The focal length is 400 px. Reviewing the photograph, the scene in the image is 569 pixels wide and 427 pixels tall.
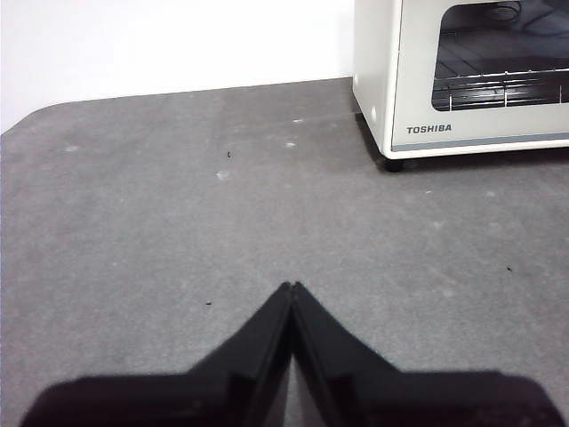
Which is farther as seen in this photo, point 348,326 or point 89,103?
point 89,103

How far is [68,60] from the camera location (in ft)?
2.159

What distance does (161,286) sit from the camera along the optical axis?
0.987 ft

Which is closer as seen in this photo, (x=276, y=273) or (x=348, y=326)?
(x=348, y=326)

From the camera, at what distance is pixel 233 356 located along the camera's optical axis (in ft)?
0.278

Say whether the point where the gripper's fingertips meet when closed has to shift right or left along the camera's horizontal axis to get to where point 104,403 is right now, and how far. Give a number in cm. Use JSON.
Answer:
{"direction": "left", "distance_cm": 2.5}

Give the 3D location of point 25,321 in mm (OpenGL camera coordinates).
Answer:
(-184, -74, -281)

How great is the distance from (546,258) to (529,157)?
16.7 centimetres

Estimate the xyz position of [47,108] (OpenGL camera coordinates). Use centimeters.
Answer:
(-40.5, 17.5, -67.4)

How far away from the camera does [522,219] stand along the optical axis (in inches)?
13.35

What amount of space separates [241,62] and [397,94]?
0.403 m

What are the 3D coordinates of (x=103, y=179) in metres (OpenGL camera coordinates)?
(-0.207, 0.039, -0.447)

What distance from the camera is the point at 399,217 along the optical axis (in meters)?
0.352

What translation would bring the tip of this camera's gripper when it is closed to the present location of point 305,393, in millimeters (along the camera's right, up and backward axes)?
(3, -15, 22)

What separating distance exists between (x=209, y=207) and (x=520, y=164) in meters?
0.317

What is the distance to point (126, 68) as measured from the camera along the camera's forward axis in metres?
0.672

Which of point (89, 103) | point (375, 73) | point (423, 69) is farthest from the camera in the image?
point (89, 103)

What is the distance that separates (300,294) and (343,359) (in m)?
0.038

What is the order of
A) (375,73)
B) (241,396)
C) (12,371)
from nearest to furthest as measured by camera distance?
1. (241,396)
2. (12,371)
3. (375,73)

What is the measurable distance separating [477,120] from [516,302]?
18.1cm

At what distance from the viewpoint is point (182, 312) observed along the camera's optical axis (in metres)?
0.278

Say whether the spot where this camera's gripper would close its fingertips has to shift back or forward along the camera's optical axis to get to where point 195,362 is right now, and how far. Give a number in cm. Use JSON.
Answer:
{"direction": "forward", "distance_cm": 12.2}

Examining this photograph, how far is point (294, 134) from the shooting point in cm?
51.6

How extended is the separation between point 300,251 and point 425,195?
13.9 cm

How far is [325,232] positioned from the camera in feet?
1.124

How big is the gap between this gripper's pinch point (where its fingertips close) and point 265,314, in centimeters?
2.0

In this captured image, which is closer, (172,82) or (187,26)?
(187,26)
